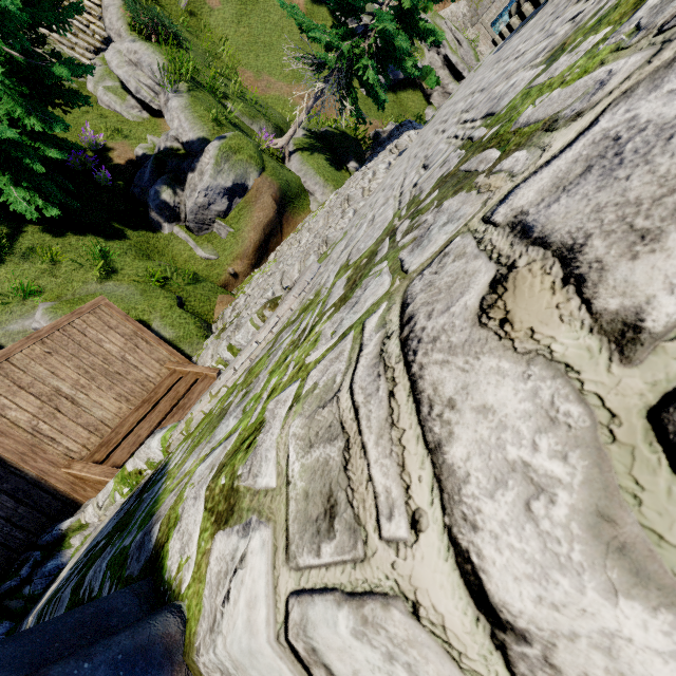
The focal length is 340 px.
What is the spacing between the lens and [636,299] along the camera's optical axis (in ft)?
1.50

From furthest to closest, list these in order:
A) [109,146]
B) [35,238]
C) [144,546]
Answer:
[109,146], [35,238], [144,546]

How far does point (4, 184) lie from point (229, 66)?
11117 millimetres

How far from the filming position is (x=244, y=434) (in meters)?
1.39

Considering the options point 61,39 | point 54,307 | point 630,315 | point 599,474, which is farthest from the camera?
point 61,39

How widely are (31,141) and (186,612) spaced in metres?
10.4

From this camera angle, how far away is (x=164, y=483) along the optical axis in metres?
2.24

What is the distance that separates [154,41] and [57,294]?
1081 cm

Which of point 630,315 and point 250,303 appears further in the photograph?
point 250,303

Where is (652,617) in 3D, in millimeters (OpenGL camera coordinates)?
(336, -298, -361)

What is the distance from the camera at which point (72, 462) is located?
502cm

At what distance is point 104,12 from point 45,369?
623 inches

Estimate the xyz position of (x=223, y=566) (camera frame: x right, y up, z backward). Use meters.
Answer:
(-0.33, -0.66, -0.97)

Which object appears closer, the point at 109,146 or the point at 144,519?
the point at 144,519

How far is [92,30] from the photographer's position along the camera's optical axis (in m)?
13.9

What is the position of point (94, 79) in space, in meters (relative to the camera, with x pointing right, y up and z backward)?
(-9.07, 9.62, -12.59)

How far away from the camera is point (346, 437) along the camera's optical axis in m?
0.79

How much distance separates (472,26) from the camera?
76.9 feet

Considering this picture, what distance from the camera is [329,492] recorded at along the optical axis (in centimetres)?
76

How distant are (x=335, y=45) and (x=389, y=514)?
44.0 feet

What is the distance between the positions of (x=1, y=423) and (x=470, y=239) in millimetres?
6584

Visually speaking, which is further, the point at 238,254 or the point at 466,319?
the point at 238,254

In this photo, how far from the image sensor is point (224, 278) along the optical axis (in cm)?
1070
